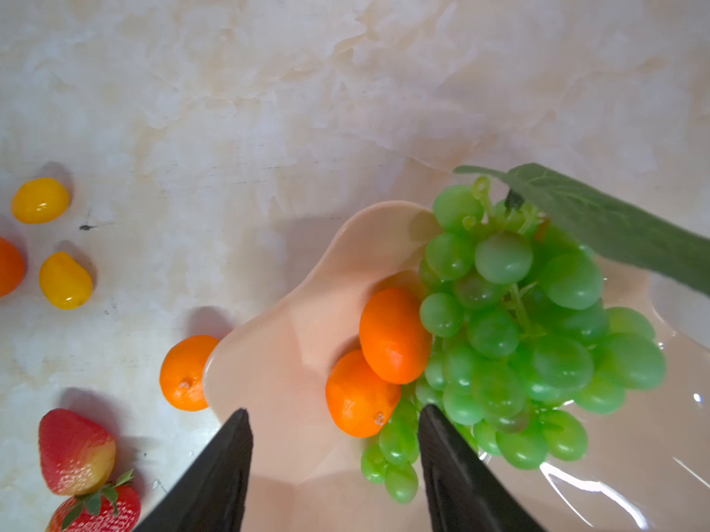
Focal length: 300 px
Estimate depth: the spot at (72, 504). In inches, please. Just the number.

7.5

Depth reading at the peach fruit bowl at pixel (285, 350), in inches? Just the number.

6.3

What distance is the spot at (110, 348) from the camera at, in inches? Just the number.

8.2

